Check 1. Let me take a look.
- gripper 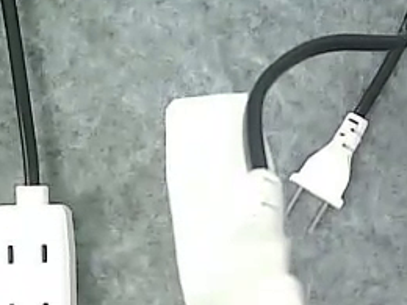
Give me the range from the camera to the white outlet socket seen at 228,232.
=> That's 129 millimeters.
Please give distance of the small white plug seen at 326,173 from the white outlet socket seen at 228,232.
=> That's roughly 172 millimeters.
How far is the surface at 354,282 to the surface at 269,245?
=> About 183 millimeters, straight-line.
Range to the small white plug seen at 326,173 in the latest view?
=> Close to 294 millimeters.
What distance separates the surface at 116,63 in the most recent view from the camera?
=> Maybe 302 millimeters.
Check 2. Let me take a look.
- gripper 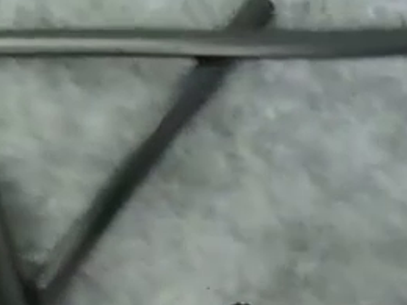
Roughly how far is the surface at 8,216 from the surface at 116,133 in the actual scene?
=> It's about 26 millimeters.
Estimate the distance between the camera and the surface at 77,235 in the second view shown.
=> Roughly 135 millimeters.
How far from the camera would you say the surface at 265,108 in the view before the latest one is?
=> Maybe 303 millimeters.
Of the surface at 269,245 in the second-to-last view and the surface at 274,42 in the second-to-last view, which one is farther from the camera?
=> It would be the surface at 274,42 in the second-to-last view.
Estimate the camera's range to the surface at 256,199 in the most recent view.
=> I'd estimate 133 millimeters.
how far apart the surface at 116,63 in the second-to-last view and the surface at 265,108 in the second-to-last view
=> It's about 64 millimeters.
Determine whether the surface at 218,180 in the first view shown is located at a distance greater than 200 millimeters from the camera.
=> no
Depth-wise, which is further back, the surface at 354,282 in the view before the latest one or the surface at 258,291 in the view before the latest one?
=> Looks like the surface at 354,282 in the view before the latest one.
